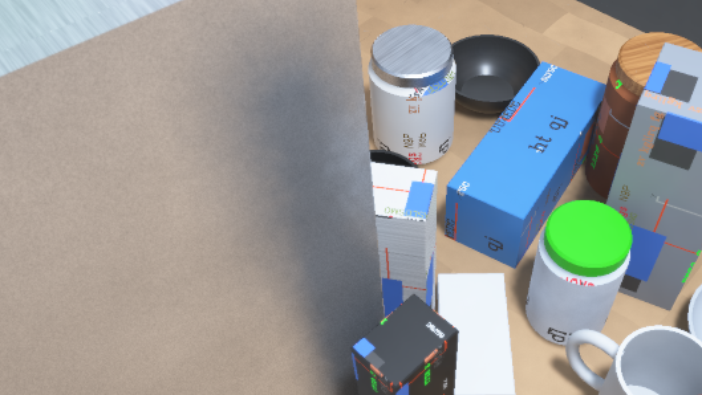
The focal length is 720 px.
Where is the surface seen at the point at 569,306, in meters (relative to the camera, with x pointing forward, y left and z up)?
(0.512, -0.161, -0.080)

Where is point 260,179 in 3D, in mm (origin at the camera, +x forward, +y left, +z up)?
(275, 33, 6)

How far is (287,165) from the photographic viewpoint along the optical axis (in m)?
0.279

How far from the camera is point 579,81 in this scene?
0.658 metres

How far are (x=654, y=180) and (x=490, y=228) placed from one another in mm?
150

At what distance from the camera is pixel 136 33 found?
0.209 m

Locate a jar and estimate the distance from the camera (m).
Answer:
(413, 92), 0.628 m

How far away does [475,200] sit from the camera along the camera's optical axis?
580 millimetres

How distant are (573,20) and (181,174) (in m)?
0.689

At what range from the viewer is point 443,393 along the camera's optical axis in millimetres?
406

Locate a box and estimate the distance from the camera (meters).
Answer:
(479, 338), 0.543 meters

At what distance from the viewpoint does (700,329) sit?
545mm

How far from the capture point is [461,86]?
762 millimetres

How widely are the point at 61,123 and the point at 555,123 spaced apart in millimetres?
489

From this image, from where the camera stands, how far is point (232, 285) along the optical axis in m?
0.304
